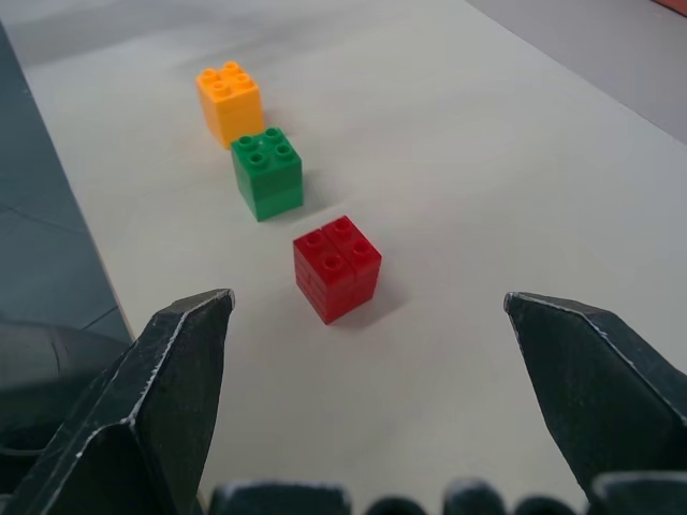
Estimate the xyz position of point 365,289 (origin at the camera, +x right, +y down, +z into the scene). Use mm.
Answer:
(13, 15, 211)

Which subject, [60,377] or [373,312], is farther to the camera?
[60,377]

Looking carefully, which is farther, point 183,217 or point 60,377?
point 60,377

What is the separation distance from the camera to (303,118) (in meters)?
0.301

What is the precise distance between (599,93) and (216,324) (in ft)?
1.227

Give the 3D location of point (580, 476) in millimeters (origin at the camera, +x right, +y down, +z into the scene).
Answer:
(43, 39, 75)

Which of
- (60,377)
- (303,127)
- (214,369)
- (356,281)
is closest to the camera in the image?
(214,369)

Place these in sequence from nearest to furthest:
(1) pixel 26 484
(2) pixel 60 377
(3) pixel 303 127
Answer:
(1) pixel 26 484 < (3) pixel 303 127 < (2) pixel 60 377

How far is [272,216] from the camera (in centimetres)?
25.2

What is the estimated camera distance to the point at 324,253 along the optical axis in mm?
198

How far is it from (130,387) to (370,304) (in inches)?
6.61

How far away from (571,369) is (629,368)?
0.013 metres

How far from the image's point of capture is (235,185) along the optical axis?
0.870 ft

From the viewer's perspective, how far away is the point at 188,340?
0.073m

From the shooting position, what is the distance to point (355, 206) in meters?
0.258

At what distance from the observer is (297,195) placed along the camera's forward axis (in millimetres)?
250

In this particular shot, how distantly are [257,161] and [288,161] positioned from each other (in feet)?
0.055

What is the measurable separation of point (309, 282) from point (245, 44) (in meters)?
0.251

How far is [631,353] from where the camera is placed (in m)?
0.066

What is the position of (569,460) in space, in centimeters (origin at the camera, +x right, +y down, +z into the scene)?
(4.3, 3.7, 7.8)

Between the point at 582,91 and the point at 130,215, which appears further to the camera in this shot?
the point at 582,91

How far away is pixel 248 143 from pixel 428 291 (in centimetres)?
12.8

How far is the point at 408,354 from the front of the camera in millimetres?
205
